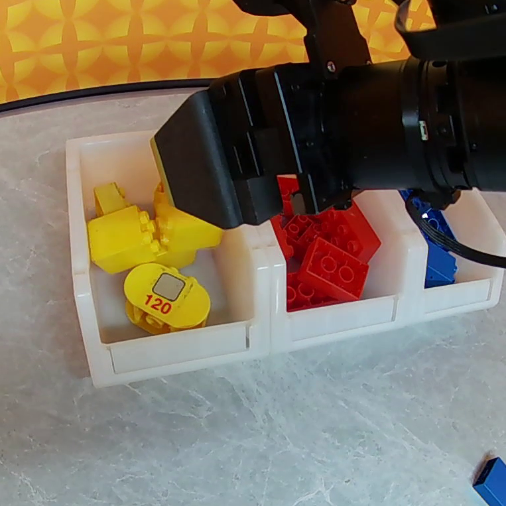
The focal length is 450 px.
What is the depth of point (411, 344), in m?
0.35
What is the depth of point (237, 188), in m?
0.18
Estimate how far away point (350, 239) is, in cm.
33.3
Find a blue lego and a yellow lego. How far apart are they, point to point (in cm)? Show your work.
Blue lego: at (497, 485), depth ~ 28.6 cm
Yellow lego: at (167, 301), depth ~ 30.7 cm
Offset in the image plane ~ 30.8 cm
Depth offset = 30.7 - 28.6 = 2.1 cm
Straight-line distance = sqrt(offset in the image plane**2 + depth offset**2) = sqrt(30.8**2 + 2.1**2) = 30.9 cm
